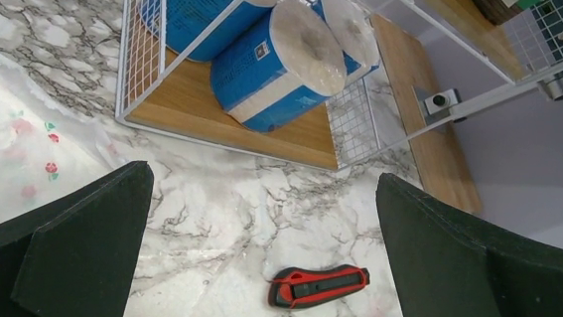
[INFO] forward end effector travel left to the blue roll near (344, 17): 33.7 centimeters
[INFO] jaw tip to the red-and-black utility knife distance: 27.6 centimeters
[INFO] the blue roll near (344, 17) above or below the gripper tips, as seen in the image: above
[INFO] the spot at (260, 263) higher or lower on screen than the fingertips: lower
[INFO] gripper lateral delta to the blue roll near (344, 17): right by 9.0 centimeters
